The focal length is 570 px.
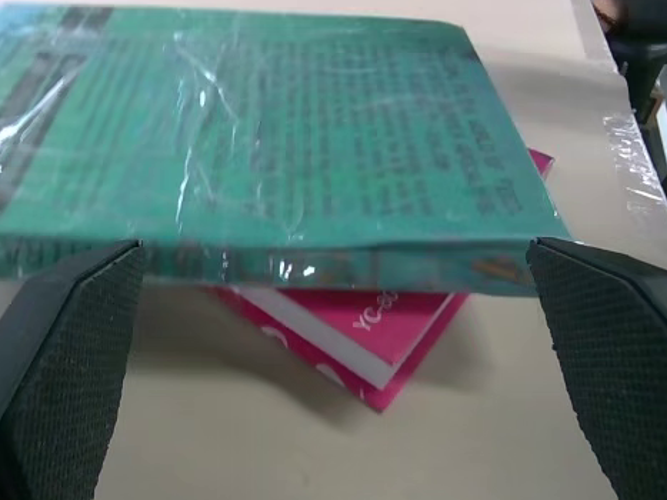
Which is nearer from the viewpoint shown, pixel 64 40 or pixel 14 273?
pixel 14 273

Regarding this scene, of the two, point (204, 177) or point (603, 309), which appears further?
point (204, 177)

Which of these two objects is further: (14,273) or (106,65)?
(106,65)

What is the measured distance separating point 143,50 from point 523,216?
16.8cm

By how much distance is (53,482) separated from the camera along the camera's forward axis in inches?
2.49

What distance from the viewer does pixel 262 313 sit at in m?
0.18

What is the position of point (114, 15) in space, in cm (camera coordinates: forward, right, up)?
(25.3, -10.4, 11.2)

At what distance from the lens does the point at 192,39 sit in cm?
24.2

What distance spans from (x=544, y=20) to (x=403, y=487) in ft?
1.42

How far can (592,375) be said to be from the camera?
0.285ft

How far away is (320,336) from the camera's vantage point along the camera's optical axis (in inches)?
6.74

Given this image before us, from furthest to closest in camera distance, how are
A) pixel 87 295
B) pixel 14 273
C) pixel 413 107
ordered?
pixel 413 107 > pixel 14 273 > pixel 87 295

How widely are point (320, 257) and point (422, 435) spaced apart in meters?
0.06

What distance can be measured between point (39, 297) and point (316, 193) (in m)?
0.11

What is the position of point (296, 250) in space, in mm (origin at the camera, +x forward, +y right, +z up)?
(157, -10, 0)

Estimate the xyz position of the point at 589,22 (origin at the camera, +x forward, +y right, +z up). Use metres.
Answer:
(0.480, 0.216, 0.193)

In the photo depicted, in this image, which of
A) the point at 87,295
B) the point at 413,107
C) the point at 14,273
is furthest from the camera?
the point at 413,107

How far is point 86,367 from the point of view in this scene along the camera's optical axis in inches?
2.85

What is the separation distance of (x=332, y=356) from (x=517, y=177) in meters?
0.08

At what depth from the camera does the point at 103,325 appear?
79 mm

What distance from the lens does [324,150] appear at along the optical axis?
18.9 cm

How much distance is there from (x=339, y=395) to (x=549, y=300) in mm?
94

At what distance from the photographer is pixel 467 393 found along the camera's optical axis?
18.4cm
